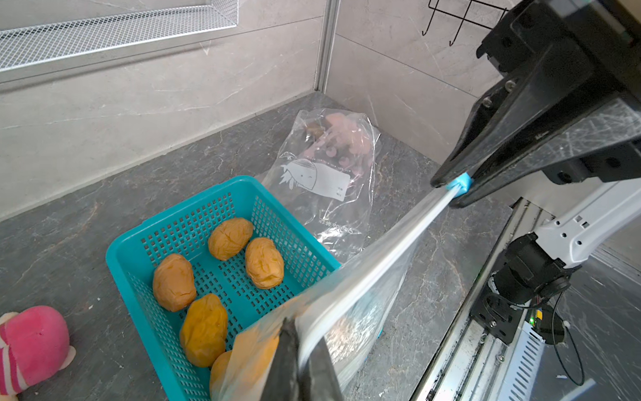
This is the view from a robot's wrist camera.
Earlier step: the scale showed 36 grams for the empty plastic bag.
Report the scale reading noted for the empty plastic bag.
The scale showed 36 grams for the empty plastic bag.

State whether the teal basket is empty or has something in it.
Has something in it

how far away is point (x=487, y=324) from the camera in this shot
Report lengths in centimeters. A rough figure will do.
about 53 centimetres

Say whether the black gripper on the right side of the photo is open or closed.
Closed on the plastic bag

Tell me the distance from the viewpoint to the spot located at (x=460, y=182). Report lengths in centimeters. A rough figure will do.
about 14 centimetres

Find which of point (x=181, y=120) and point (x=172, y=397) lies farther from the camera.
point (x=181, y=120)

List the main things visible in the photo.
A teal basket with brown potato-like items, clear plastic bags, a pink plush toy, robot grippers, a white wire shelf and a black wire rack are in view.

